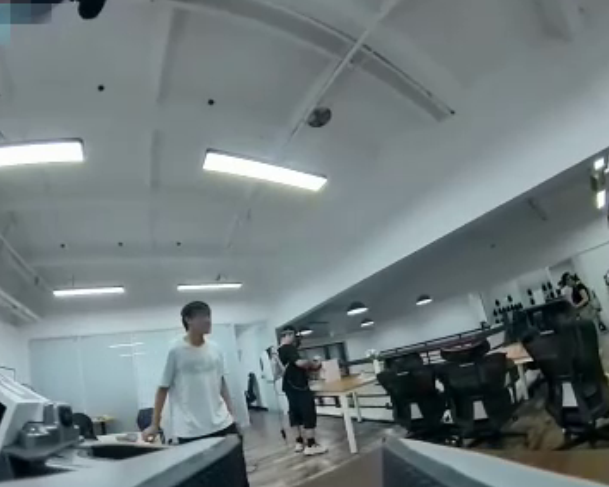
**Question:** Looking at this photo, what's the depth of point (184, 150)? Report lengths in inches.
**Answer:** Depth: 119.6 in.

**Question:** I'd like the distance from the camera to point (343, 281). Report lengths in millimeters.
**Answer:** Somewhere near 4269 mm.

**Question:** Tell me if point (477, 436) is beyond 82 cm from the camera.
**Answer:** Yes.

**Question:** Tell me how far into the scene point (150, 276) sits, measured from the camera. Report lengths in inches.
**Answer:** It's about 208.8 in away.

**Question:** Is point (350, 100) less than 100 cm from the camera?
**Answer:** No.

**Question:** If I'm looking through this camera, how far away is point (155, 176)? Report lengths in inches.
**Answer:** Its depth is about 128.6 in.

